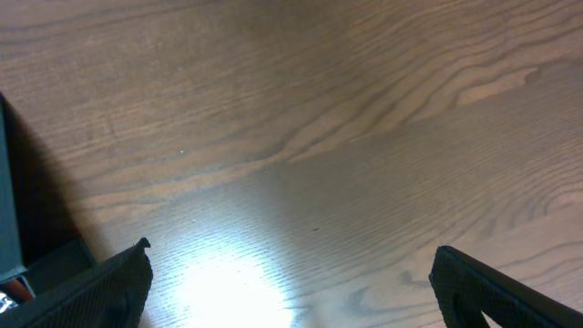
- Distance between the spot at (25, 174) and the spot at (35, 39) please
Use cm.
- about 13.9 centimetres
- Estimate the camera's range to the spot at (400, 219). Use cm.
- about 37.1 centimetres
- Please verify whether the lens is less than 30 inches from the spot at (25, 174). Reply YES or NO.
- YES
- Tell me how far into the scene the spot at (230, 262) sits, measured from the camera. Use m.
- about 0.345 metres
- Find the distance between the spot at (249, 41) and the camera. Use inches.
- about 12.9 inches
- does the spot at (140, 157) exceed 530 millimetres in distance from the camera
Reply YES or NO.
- NO
